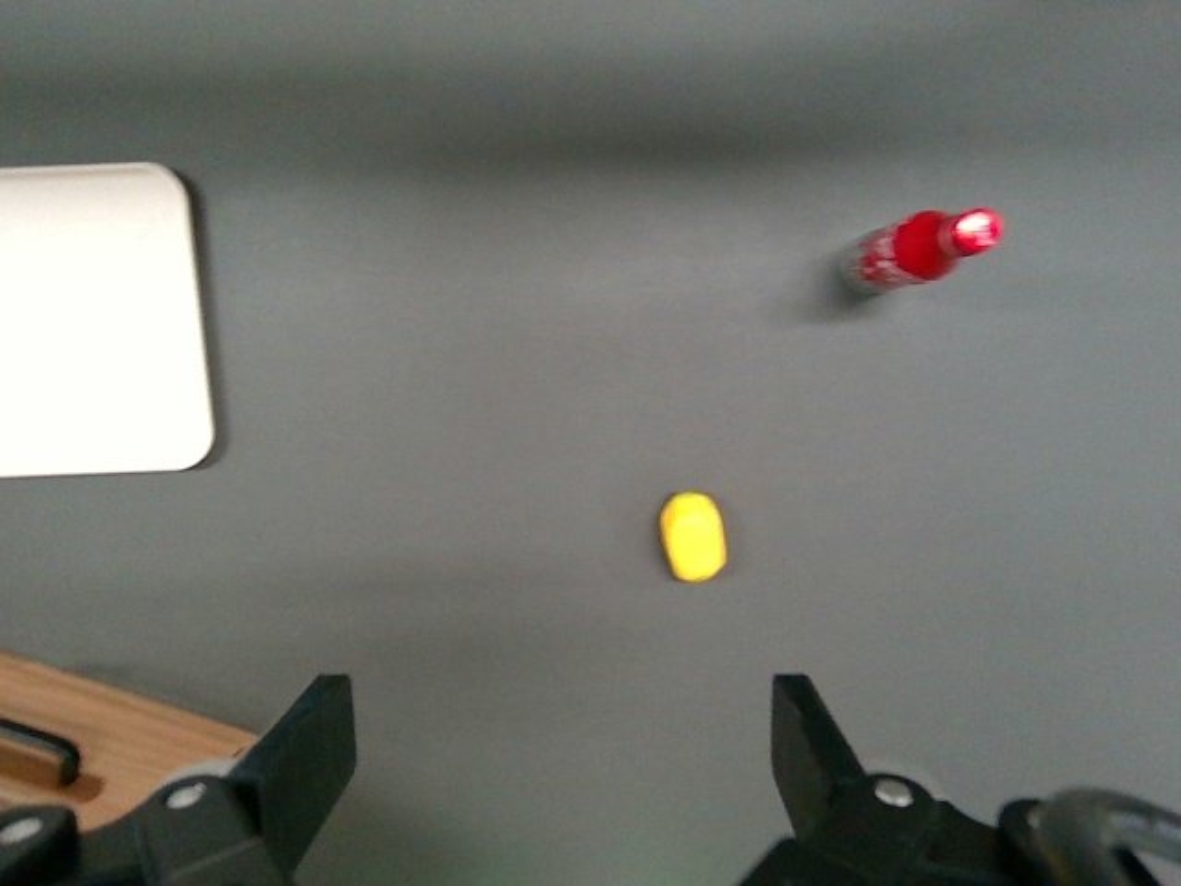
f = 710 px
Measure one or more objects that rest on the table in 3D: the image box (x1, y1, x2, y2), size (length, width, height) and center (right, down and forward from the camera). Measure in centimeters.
red bottle: [840, 209, 1004, 295], [4.5, 4.4, 18.4], [23.0, -13.8, 52.5] cm
yellow object: [661, 491, 727, 581], [7.5, 5.2, 4.1], [9.0, 8.0, 62.6] cm

